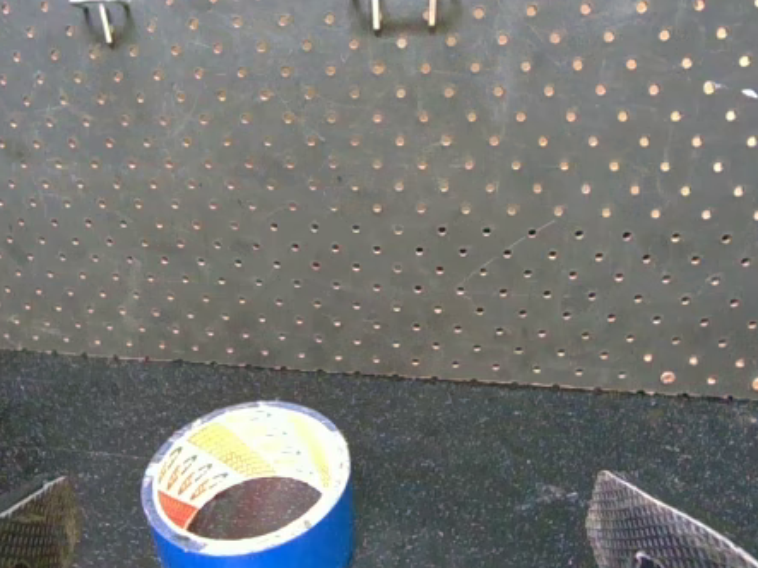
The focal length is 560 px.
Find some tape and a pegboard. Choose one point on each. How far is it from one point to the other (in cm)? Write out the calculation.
Tape: at (245, 485), depth ≈ 30.3 cm
Pegboard: at (538, 194), depth ≈ 31.2 cm
Difference in the image plane ≈ 22.7 cm
Depth difference = 31.2 - 30.3 = 0.9 cm
Straight-line distance = √(difference in the image plane² + depth difference²) = √(22.7² + 0.9²) = 22.7 cm
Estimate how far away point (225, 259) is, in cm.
36.6
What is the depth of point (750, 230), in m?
0.300
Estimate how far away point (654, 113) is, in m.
0.284
